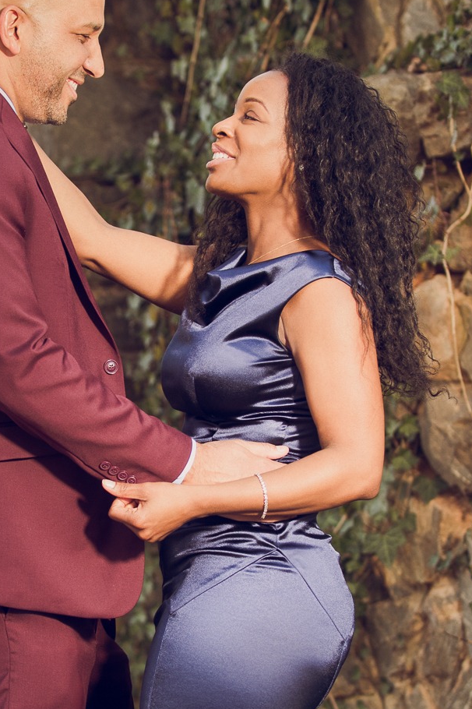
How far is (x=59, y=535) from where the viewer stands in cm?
230

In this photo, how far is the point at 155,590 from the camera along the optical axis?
14.9 ft

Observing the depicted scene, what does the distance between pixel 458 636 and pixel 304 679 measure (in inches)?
56.9

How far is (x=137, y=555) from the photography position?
7.97 feet

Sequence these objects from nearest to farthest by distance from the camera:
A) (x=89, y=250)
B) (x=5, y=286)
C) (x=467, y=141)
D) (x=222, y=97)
(x=5, y=286) < (x=89, y=250) < (x=467, y=141) < (x=222, y=97)

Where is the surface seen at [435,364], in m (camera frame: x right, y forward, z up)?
(0.47, 3.28, -0.02)

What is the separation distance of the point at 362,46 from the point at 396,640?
1715mm

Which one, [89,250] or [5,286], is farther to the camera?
[89,250]

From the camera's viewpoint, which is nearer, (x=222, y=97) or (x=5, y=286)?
(x=5, y=286)

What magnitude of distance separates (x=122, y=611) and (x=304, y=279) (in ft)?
2.18

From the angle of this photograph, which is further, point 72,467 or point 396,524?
point 396,524

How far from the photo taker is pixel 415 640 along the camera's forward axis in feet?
12.4

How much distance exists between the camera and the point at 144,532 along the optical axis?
2.24 m

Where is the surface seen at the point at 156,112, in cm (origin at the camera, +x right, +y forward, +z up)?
(-28, 477, 84)

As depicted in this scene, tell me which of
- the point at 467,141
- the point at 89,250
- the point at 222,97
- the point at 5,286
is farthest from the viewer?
the point at 222,97

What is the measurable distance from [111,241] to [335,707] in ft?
5.72

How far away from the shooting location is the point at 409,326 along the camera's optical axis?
2554mm

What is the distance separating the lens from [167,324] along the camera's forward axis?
4.58m

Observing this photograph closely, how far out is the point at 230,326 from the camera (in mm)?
2475

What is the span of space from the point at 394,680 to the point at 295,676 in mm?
1636

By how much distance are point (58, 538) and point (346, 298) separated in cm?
66

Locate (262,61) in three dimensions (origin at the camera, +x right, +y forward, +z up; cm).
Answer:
(8, 427, 90)

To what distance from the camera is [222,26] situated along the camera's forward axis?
14.8 feet
